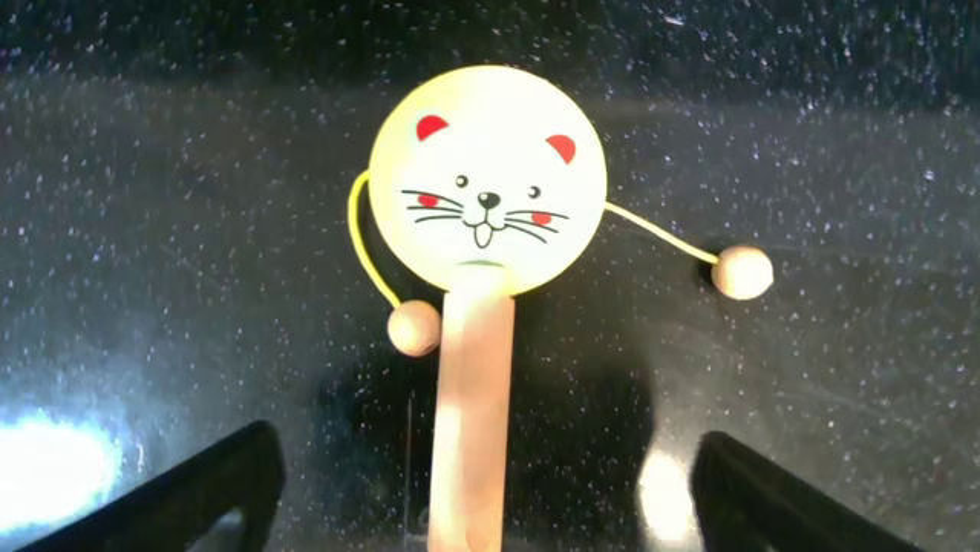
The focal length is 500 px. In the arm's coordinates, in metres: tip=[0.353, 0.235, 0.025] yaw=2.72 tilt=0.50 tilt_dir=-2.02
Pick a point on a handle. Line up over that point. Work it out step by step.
Handle: pixel (466, 430)
Where the gripper would land: (488, 435)
Error right in the picture ≈ -0.005 m
Error up in the picture ≈ 0.001 m
Picture right, in the arm's axes = (cos(yaw), sin(yaw)) = (cos(2.72), sin(2.72)) = (-0.912, 0.409)
Picture up, in the arm's axes = (-sin(yaw), cos(yaw)) = (-0.409, -0.912)
Move = error right * picture right + error up * picture up = -0.005 * (-0.912, 0.409) + 0.001 * (-0.409, -0.912) = (0.004, -0.003) m
New position = tip + move = (0.353, 0.235) + (0.004, -0.003) = (0.357, 0.232) m
Length of the move = sqrt(0.004^2 + (-0.003)^2) = 0.005 m
Already lined up (within 0.02 m)? 0.005 < 0.02, so yes
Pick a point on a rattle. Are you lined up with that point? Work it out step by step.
Rattle: pixel (489, 181)
Where the gripper would land: (488, 435)
Error right in the picture ≈ -0.001 m
Error up in the picture ≈ 0.050 m
Picture right, in the arm's axes = (cos(yaw), sin(yaw)) = (cos(2.72), sin(2.72)) = (-0.912, 0.409)
Picture up, in the arm's axes = (-sin(yaw), cos(yaw)) = (-0.409, -0.912)
Move = error right * picture right + error up * picture up = -0.001 * (-0.912, 0.409) + 0.050 * (-0.409, -0.912) = (-0.020, -0.046) m
New position = tip + move = (0.353, 0.235) + (-0.020, -0.046) = (0.333, 0.189) m
Length of the move = sqrt((-0.020)^2 + (-0.046)^2) = 0.050 m
Lined up (within 0.02 m)? 0.050 >= 0.02, so no
